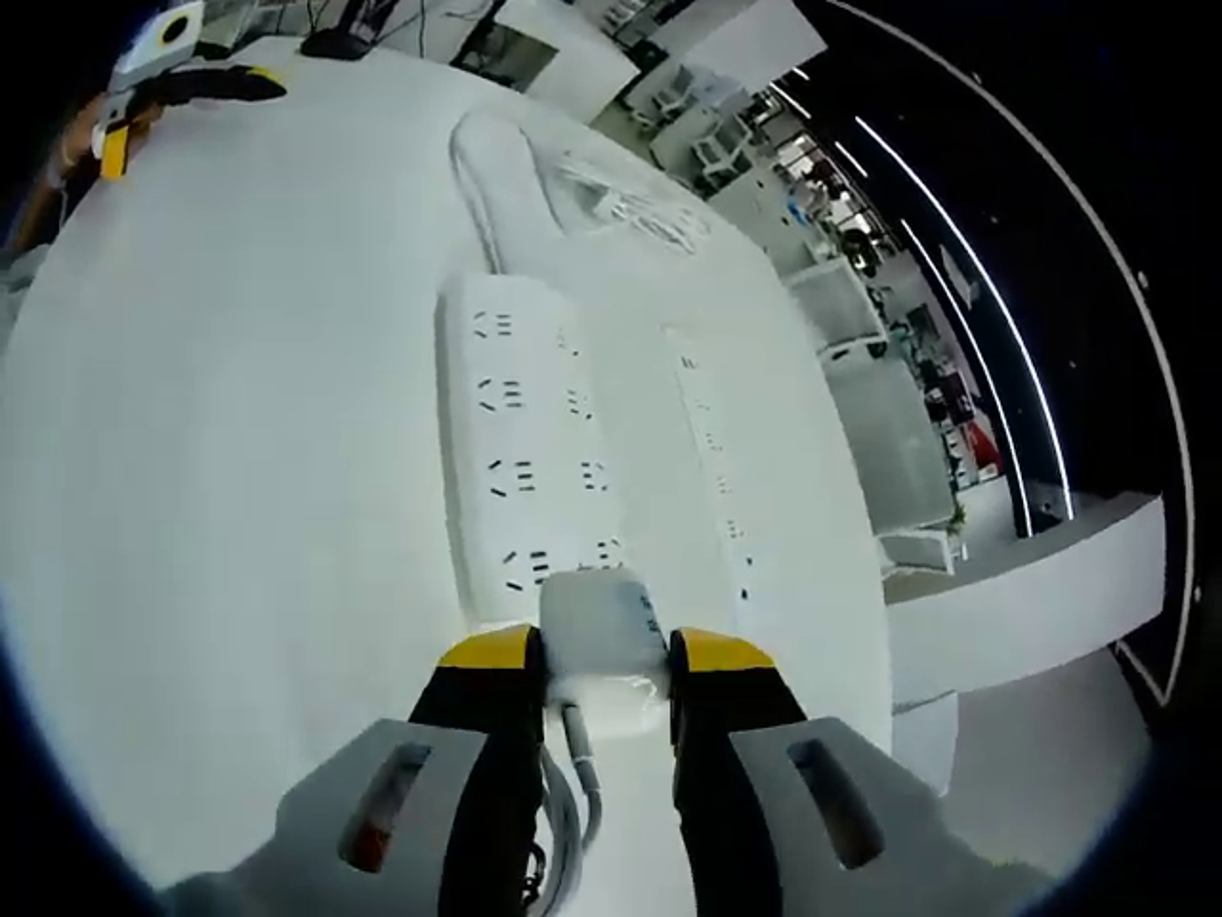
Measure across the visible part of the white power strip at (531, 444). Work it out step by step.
True span ≈ 9.0 cm
Endpoints: (443, 457), (598, 435)
Span in the image = sqrt((598 - 443)^2 + (457 - 435)^2) = 157 px
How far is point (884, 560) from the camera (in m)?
1.42
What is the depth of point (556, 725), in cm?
9.0
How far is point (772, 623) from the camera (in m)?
0.36
